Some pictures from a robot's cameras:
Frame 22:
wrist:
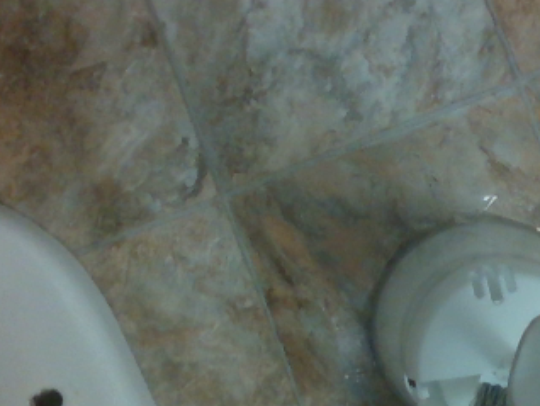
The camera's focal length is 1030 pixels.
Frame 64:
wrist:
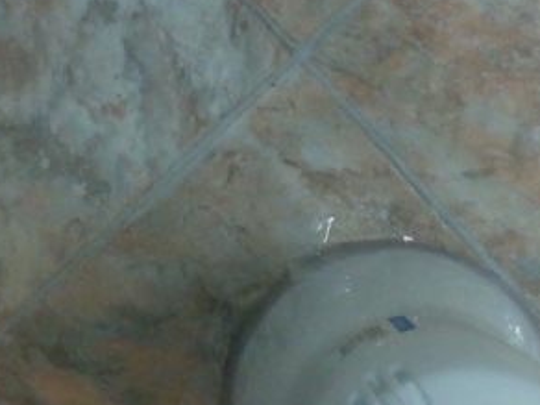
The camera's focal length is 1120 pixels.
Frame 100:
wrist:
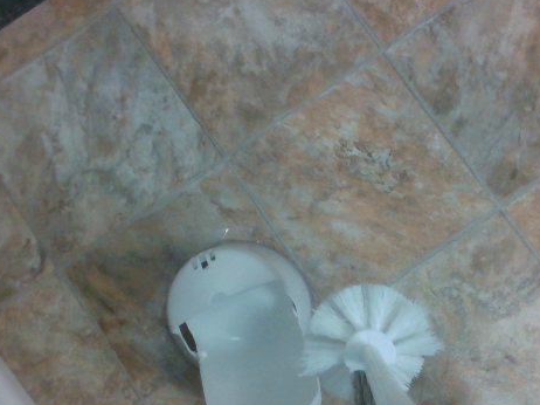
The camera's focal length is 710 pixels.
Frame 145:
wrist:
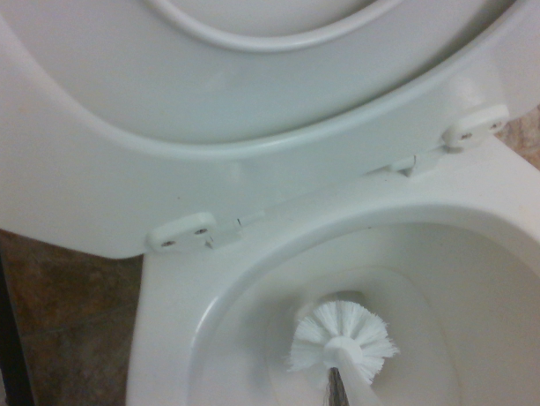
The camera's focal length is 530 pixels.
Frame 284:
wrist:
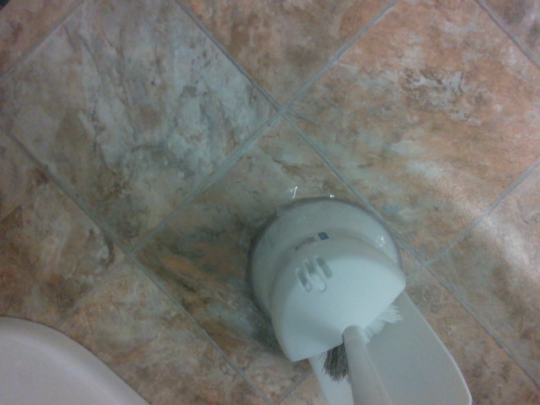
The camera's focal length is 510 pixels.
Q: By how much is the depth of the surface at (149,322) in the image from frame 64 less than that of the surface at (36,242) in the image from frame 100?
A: 22.4 cm
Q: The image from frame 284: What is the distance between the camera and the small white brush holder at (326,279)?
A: 31.0 cm
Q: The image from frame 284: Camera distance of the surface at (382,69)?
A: 45.8 cm
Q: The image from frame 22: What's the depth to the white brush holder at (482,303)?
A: 45.5 cm
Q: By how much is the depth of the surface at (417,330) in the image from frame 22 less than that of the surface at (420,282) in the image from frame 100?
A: 20.1 cm
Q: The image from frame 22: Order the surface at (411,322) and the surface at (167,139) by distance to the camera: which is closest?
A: the surface at (411,322)
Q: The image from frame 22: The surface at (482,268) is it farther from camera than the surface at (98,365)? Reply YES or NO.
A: NO
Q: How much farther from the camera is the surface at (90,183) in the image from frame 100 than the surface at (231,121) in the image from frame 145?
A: 46.1 cm
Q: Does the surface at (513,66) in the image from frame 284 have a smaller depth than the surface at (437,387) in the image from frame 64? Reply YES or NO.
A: NO
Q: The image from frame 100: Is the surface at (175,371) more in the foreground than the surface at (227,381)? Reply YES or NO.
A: NO
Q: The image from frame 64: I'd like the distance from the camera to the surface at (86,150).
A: 47.0 cm
